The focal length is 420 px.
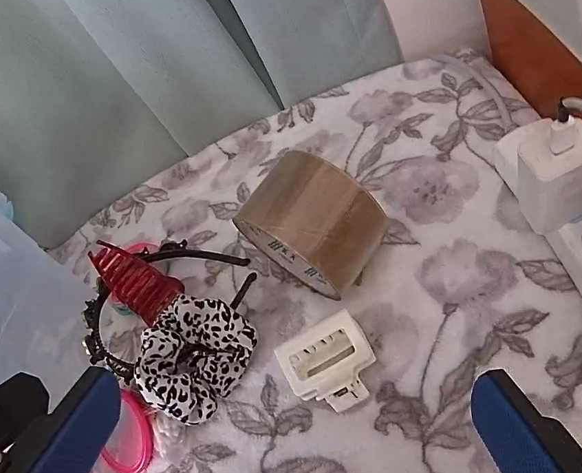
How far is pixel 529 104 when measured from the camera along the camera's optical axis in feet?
0.961

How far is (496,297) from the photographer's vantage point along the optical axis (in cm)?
22.4

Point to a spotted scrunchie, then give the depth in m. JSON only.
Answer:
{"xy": [195, 353], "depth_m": 0.260}

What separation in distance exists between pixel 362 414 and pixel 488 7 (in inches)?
12.77

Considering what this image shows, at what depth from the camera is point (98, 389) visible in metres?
0.094

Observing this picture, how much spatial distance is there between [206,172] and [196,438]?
10.49 inches

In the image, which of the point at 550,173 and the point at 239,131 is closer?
the point at 550,173

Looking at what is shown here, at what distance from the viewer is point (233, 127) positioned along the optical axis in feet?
1.355

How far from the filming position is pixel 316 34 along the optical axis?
1.145 ft

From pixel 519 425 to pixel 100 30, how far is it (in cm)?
36.3

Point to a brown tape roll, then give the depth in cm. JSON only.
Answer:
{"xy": [312, 222], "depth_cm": 23.0}

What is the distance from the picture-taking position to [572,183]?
0.562ft

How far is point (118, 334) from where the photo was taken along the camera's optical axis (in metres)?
0.356

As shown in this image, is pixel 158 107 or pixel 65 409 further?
pixel 158 107

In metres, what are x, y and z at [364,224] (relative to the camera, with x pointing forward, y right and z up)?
(0.240, 0.042, 0.007)

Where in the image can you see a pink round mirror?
(130, 439)

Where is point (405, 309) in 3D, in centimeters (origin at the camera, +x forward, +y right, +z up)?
(24.8, 7.0, -4.4)

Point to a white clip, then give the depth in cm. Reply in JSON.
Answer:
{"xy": [326, 356], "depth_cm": 23.3}

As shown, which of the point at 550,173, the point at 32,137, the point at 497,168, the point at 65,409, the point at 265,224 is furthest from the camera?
the point at 32,137

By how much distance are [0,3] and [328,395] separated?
392 millimetres

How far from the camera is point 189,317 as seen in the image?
267 mm
